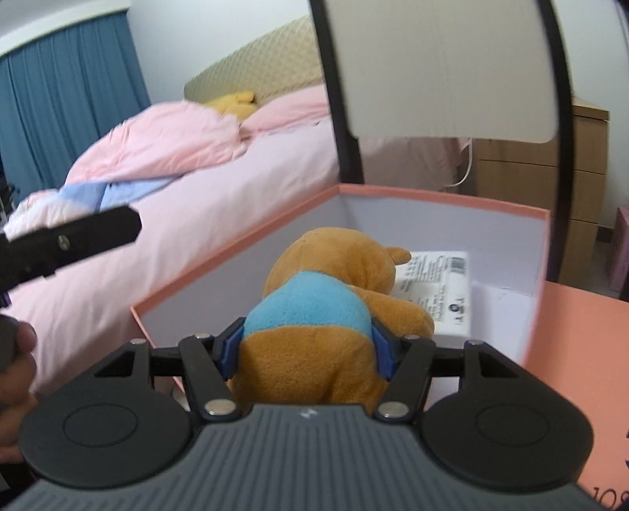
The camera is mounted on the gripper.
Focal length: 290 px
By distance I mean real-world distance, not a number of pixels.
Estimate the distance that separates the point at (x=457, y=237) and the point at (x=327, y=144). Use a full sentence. The straight-line distance between the point at (x=457, y=237) and the point at (x=327, y=144) is 273mm.
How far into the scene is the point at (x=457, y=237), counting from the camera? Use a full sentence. The camera sees the point at (x=457, y=237) at a depth of 333mm.
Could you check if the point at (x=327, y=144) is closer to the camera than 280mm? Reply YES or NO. NO
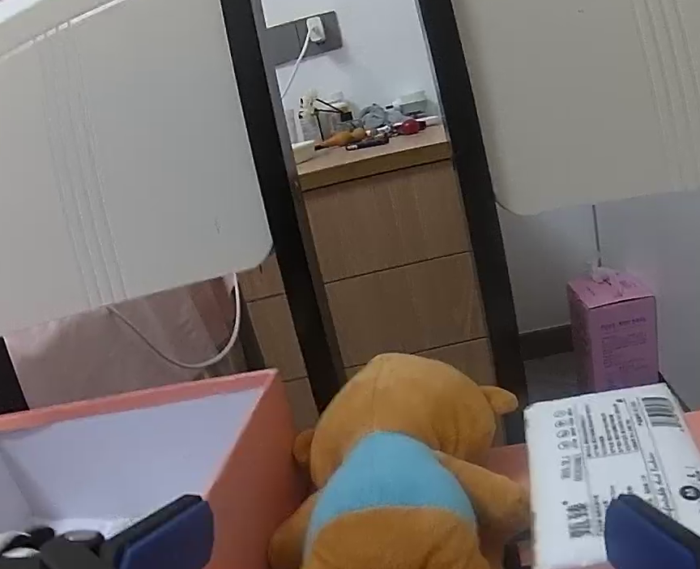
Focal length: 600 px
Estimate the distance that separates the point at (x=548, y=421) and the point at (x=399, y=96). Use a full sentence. The straight-line distance between the point at (x=548, y=421) and the point at (x=399, y=96) is 1042mm.
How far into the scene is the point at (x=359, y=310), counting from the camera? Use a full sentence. The camera sees the point at (x=359, y=310) at a depth of 925mm.
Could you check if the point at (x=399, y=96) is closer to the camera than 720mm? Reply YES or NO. NO
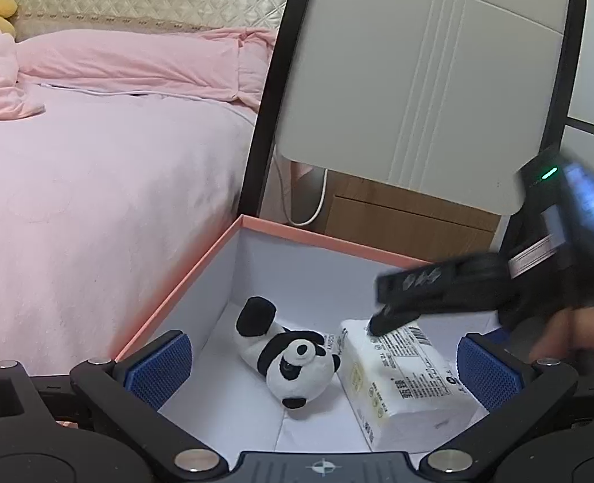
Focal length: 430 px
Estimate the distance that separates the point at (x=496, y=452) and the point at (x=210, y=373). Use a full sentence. The straight-line distance between the point at (x=496, y=452) and the point at (x=210, y=373) is 340mm.
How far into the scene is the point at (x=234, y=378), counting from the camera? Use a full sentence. The camera sees the point at (x=234, y=378) at a depth of 375mm.
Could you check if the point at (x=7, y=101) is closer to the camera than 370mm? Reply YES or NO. NO
